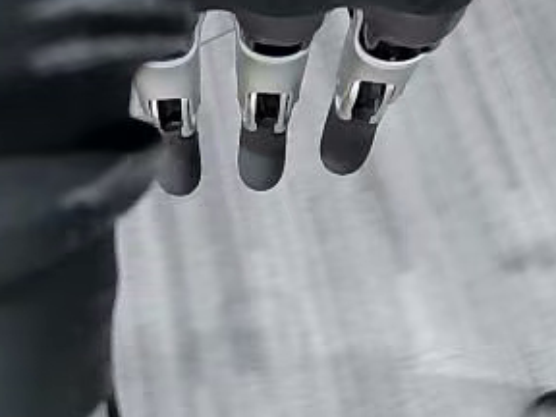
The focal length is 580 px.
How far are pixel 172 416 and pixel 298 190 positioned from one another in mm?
300

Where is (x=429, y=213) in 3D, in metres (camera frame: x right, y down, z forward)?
(0.153, 0.005, 0.608)

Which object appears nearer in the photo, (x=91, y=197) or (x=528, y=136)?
(x=91, y=197)

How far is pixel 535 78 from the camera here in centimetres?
59.9

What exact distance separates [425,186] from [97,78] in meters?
0.586

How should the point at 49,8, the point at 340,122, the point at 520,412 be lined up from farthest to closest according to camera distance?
the point at 520,412, the point at 340,122, the point at 49,8

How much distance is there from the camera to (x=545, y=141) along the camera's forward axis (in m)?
0.580

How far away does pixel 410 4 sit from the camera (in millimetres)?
84

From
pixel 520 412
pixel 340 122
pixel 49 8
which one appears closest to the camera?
pixel 49 8

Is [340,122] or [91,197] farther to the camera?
[340,122]

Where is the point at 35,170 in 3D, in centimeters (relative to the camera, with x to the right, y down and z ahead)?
(-2.3, -0.3, 5.3)

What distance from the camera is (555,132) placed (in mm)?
578

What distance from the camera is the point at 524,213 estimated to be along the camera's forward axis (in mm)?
572

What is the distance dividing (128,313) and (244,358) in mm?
172

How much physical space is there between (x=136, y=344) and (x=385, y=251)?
0.326 m

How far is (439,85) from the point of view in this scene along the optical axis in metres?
0.636

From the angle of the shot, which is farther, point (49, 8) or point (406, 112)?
point (406, 112)

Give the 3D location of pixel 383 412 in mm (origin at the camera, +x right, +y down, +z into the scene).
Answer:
(102, 200, 579)

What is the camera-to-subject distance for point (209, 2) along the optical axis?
3.12 inches

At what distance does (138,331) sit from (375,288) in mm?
301

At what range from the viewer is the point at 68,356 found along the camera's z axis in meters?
0.063

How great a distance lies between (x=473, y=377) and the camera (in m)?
0.555

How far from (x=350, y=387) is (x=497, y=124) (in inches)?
11.93
